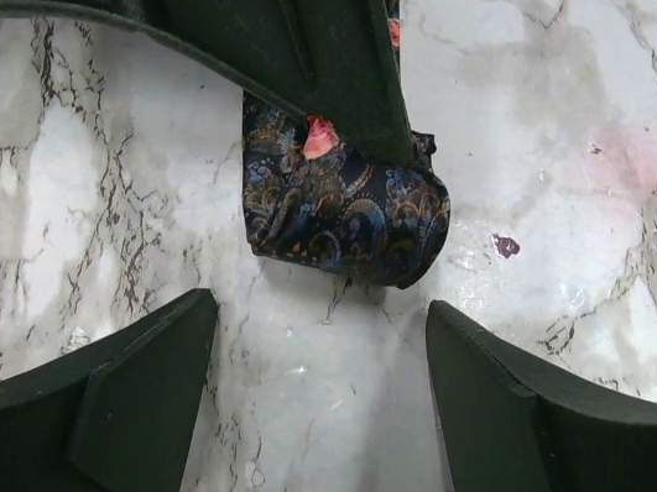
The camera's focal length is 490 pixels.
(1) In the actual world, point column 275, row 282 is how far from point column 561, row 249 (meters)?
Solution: about 0.095m
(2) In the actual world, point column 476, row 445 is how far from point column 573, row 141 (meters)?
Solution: about 0.123m
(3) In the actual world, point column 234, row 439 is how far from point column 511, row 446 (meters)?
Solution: about 0.094m
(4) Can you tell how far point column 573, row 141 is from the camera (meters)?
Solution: about 0.170m
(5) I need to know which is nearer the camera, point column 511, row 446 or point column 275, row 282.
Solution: point column 511, row 446
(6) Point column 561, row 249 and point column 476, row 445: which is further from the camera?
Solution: point column 561, row 249
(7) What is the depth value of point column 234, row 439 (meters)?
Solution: about 0.144m
